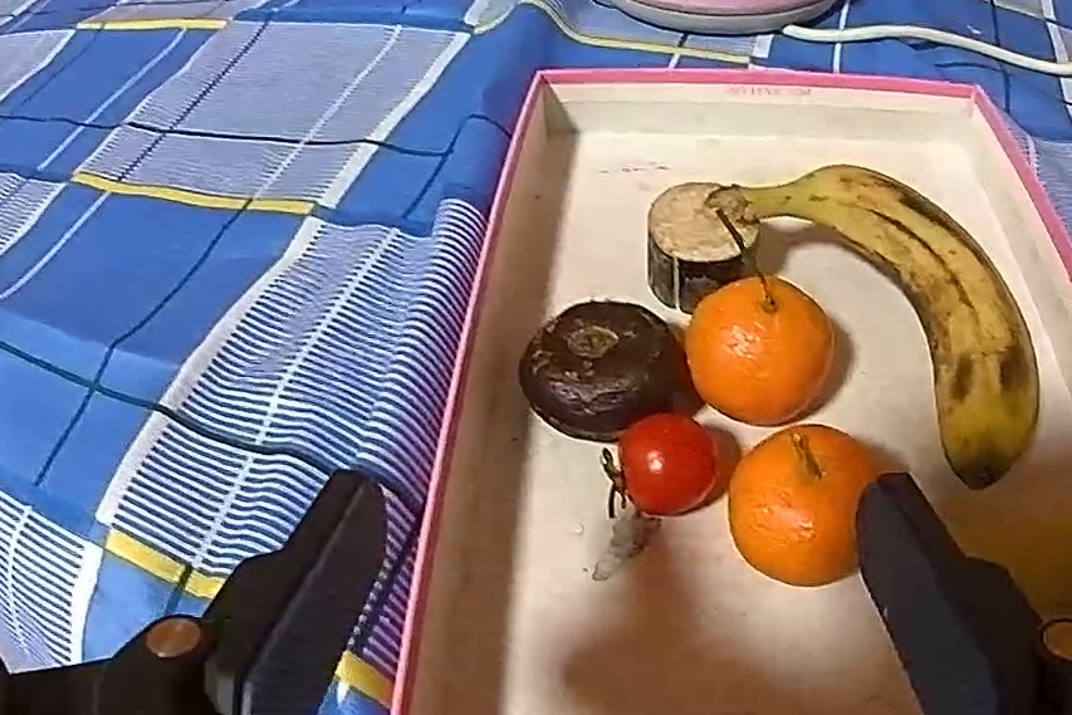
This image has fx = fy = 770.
<question>To move the banana toward the frame edge it is already nearest, should the wrist yaw left or right?</question>
<answer>left</answer>
<question>If someone looks at a mirrored copy of this photo, which side, right or left, should they search for the banana?</question>
<answer>left</answer>
